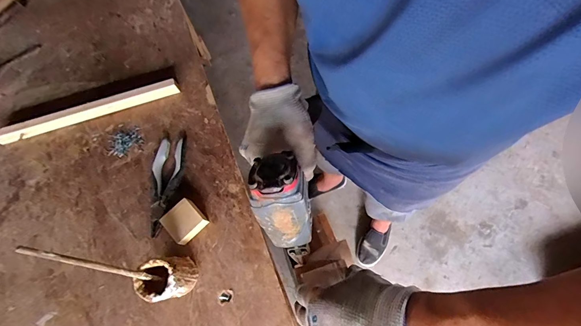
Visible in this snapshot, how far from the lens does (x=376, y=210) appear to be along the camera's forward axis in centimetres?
82.3

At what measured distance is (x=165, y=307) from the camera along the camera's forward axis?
570 millimetres

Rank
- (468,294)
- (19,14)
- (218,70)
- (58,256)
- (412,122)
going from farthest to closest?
(218,70) → (19,14) → (58,256) → (412,122) → (468,294)

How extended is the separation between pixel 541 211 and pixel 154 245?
1419 millimetres

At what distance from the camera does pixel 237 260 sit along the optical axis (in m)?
0.583

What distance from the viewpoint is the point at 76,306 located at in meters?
0.584

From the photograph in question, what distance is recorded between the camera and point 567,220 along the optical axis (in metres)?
1.189

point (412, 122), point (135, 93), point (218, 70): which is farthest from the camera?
point (218, 70)

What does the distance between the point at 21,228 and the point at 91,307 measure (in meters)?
0.208

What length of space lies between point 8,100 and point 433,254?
4.453ft

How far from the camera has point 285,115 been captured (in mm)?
375

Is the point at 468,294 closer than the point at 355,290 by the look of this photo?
Yes

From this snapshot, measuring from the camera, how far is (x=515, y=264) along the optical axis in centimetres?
115.2

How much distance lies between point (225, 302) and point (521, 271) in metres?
1.164

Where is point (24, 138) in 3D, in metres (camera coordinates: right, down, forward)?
(-0.529, -0.052, 0.664)

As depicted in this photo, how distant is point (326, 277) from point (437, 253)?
992 millimetres

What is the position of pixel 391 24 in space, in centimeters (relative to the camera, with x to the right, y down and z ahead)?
(7.8, -10.6, 22.9)

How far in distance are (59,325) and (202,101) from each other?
18.60 inches

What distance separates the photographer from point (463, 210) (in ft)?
4.112

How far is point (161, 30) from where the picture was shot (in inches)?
29.24

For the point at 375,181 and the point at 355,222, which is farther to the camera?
the point at 355,222

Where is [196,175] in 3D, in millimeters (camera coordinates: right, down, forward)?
(-186, 24, 642)

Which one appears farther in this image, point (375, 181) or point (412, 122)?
point (375, 181)
